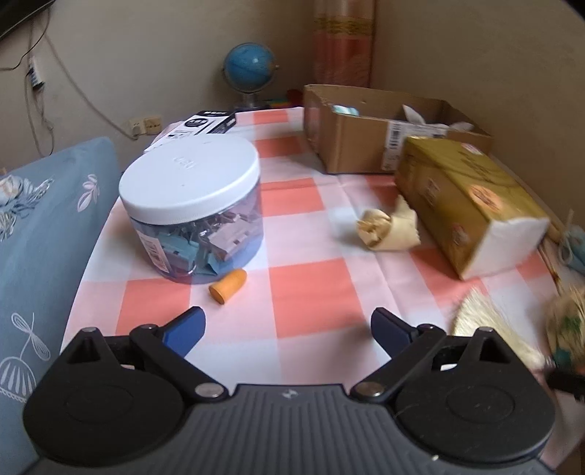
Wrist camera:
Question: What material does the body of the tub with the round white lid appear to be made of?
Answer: The body of the tub appears to be made of transparent plastic.

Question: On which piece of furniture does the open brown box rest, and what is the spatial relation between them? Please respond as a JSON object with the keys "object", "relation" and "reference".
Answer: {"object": "open brown box", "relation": "on", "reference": "table"}

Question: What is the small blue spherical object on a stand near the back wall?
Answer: A globe

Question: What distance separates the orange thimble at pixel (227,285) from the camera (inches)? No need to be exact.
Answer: 7in.

